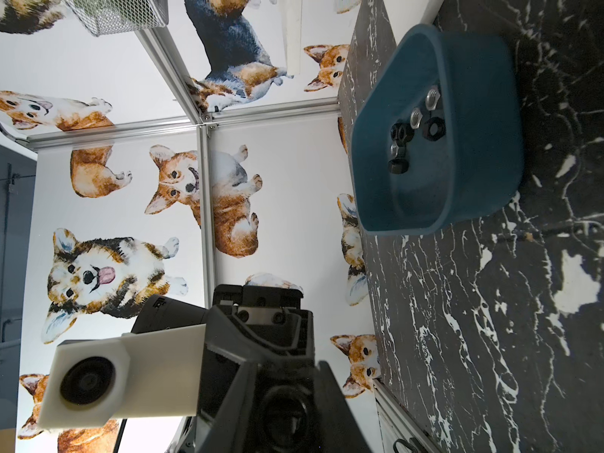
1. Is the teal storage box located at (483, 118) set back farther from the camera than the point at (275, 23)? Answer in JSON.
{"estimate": false}
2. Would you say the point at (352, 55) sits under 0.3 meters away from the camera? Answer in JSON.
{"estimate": false}
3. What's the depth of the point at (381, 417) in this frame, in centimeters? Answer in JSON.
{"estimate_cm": 61.7}
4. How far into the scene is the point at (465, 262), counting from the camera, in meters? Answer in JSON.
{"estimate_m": 0.282}
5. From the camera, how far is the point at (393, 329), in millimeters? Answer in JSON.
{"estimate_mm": 502}
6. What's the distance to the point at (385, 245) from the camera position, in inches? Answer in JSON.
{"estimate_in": 19.6}
